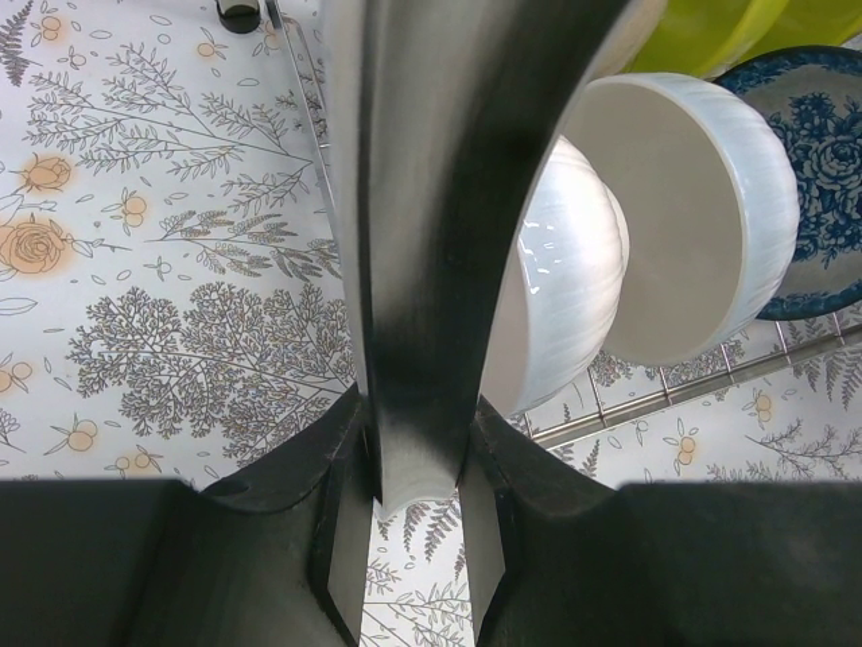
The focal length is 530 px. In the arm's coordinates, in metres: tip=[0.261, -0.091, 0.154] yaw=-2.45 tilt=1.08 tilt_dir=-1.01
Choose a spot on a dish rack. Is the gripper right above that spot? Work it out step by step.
Dish rack: at (788, 353)
Spot straight below the gripper: (415, 392)
Gap right in the picture ≈ 0.272 m
Gap up in the picture ≈ 0.036 m
Picture right, in the arm's axes = (cos(yaw), sin(yaw)) = (cos(-2.45), sin(-2.45)) = (-0.770, -0.638)
Picture up, in the arm's axes = (-sin(yaw), cos(yaw)) = (0.638, -0.770)
Move = gap right × picture right + gap up × picture up = 0.272 × (-0.770, -0.638) + 0.036 × (0.638, -0.770) = (-0.186, -0.201) m
Target = tip + move = (0.261, -0.091) + (-0.186, -0.201) = (0.075, -0.292) m
Distance to move = √((-0.186)² + (-0.201)²) = 0.274 m
Lined up (within 0.02 m)? 0.274 ≥ 0.02, so no
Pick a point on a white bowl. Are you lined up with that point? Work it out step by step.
White bowl: at (695, 167)
Spot straight below the gripper: (415, 392)
Gap right in the picture ≈ 0.091 m
Gap up in the picture ≈ 0.074 m
Picture right, in the arm's axes = (cos(yaw), sin(yaw)) = (cos(-2.45), sin(-2.45)) = (-0.770, -0.638)
Picture up, in the arm's axes = (-sin(yaw), cos(yaw)) = (0.638, -0.770)
Move = gap right × picture right + gap up × picture up = 0.091 × (-0.770, -0.638) + 0.074 × (0.638, -0.770) = (-0.023, -0.115) m
Target = tip + move = (0.261, -0.091) + (-0.023, -0.115) = (0.238, -0.206) m
Distance to move = √((-0.023)² + (-0.115)²) = 0.117 m
Lined up (within 0.02 m)? 0.117 ≥ 0.02, so no
